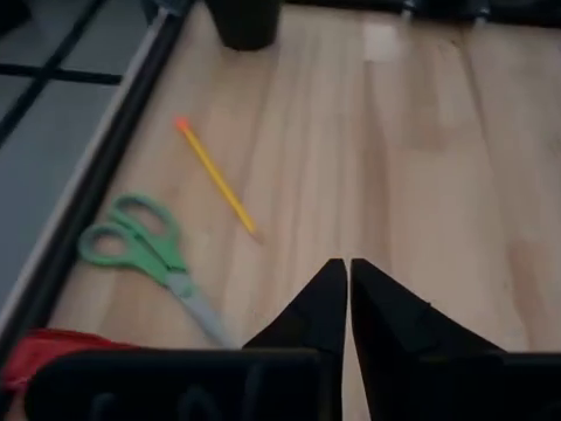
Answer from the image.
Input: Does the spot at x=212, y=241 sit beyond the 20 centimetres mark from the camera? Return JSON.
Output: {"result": true}
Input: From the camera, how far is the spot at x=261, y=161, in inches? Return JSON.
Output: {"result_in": 15.8}
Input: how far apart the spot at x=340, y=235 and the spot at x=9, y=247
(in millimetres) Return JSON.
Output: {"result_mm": 1344}
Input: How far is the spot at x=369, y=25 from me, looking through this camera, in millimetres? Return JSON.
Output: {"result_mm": 531}
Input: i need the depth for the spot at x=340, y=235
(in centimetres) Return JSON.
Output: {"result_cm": 35.0}
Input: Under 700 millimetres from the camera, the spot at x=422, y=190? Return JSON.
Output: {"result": true}
